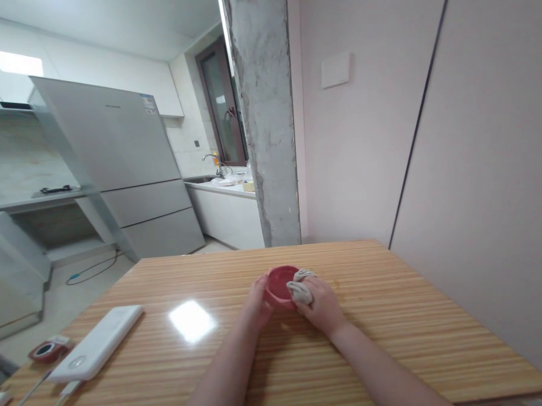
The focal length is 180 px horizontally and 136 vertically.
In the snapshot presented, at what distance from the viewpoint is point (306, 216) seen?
88.1 cm

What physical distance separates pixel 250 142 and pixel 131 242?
147.7 cm

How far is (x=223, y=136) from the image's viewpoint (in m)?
2.169

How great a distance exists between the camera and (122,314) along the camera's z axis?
44.0cm

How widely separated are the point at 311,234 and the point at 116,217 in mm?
1420

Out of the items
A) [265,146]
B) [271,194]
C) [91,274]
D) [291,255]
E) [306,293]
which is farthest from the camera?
[91,274]

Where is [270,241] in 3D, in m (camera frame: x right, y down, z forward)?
(0.001, 0.296, 1.092)

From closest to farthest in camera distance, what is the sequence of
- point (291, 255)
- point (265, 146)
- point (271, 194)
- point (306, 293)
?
point (306, 293), point (291, 255), point (265, 146), point (271, 194)

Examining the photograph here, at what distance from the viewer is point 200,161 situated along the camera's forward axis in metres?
2.340

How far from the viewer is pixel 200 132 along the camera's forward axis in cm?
217.4

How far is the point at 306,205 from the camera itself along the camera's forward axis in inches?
33.58

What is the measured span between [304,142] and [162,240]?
60.83 inches

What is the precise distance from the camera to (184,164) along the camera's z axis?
254.2 centimetres

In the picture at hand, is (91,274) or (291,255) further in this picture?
(91,274)

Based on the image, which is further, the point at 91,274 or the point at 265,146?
the point at 91,274

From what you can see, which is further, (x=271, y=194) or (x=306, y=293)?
(x=271, y=194)

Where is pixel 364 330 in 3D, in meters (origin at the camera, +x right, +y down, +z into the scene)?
(0.185, 0.331, 0.357)

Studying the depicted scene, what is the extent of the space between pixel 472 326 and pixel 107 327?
748 millimetres

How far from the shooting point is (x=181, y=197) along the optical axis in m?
1.551

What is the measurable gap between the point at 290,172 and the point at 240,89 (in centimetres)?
47.3

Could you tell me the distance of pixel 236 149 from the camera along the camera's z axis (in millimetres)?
2158

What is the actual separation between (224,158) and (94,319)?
212.1 centimetres

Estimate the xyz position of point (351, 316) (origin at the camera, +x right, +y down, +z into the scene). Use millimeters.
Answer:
(174, 322, 392)
